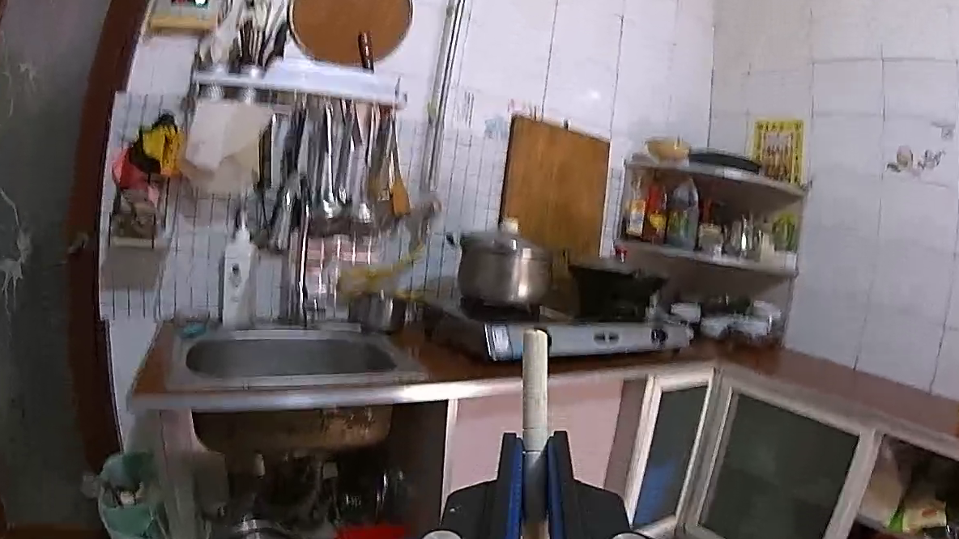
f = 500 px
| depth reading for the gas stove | 1.090m |
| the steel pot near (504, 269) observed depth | 1.200m |
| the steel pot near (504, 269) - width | 0.232m |
